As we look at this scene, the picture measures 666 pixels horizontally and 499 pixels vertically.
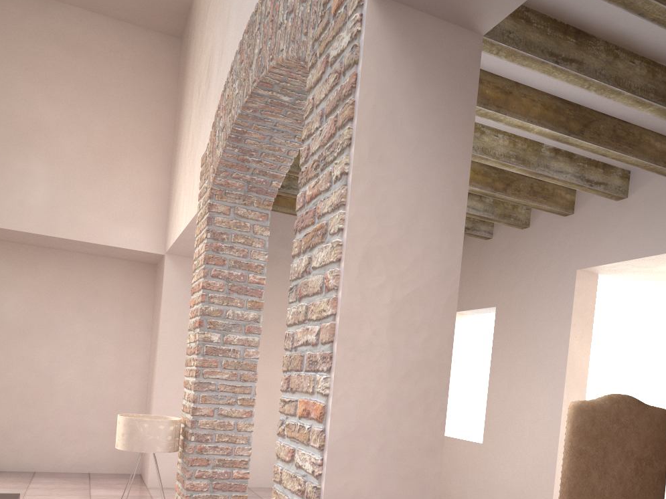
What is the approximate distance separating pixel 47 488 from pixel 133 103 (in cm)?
360

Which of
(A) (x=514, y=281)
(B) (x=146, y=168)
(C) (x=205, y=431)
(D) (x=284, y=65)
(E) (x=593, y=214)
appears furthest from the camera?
(B) (x=146, y=168)

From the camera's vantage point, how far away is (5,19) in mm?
5921

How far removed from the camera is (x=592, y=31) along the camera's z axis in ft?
10.3

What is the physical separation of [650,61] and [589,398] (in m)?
5.98

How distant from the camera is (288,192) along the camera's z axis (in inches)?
211

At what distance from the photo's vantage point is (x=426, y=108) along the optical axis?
6.31ft

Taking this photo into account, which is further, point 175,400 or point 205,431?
point 175,400

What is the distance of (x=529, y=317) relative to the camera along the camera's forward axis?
533cm

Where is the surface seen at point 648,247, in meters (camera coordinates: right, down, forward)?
(2.21, -0.02, 4.34)

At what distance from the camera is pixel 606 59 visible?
319 cm

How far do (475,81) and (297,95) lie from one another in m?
1.26

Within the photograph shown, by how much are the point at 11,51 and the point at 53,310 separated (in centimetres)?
225

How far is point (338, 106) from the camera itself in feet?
6.46

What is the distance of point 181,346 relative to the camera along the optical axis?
5.87 metres

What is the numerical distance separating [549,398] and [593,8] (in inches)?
117

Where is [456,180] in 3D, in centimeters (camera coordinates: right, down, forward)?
(37, -20, 193)

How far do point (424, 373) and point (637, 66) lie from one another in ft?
7.50

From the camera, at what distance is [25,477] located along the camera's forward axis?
5528 millimetres

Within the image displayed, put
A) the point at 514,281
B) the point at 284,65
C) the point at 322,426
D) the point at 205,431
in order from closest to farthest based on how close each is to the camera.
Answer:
1. the point at 322,426
2. the point at 284,65
3. the point at 205,431
4. the point at 514,281

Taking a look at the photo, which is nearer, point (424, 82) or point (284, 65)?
point (424, 82)

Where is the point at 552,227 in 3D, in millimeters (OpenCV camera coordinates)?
(1864, -185, 5321)
